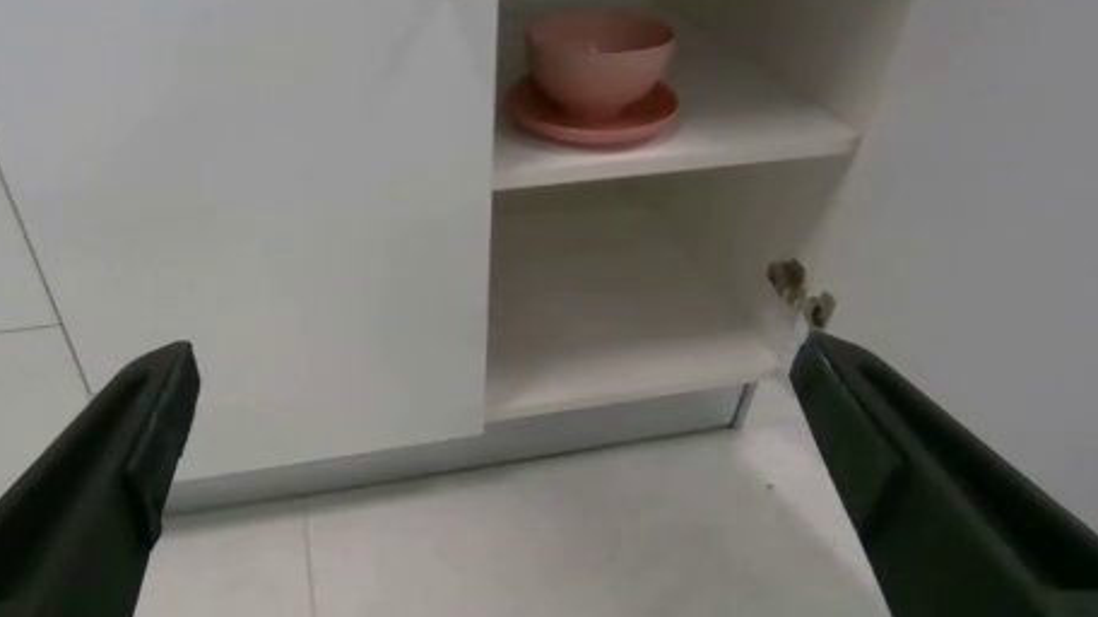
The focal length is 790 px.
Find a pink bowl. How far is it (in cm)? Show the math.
Location: (600, 73)
Edges: (530, 65), (665, 65)
Apparent size = 665 - 530 = 135 px
True size ~ 12.5 cm
Distance = focal length * true size / apparent size = 790 * 12.5 / 135 = 73.1 cm
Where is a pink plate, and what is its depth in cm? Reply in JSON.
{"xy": [644, 121], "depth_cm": 74.4}
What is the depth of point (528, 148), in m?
0.73
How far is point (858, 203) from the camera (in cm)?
77.3
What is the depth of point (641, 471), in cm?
96.1
